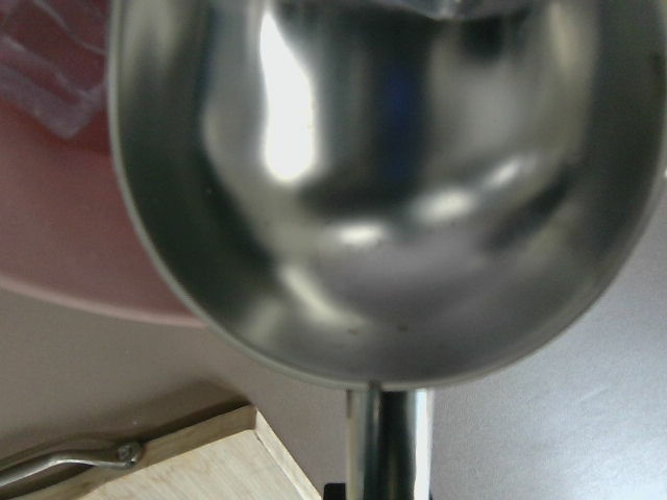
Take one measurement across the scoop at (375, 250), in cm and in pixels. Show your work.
True size ~ 10.4 cm
Opposite edges: (149, 250), (628, 250)
Apparent size = 628 - 149 = 479 px
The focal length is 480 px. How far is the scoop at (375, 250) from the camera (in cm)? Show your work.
Distance = focal length * true size / apparent size = 480 * 10.4 / 479 = 10.4 cm
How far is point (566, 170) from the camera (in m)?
0.102
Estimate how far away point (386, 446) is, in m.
0.091
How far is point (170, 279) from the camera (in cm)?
8.8
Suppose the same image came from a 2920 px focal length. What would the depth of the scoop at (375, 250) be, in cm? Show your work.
Distance = focal length * true size / apparent size = 2920 * 10.4 / 479 = 63.4 cm
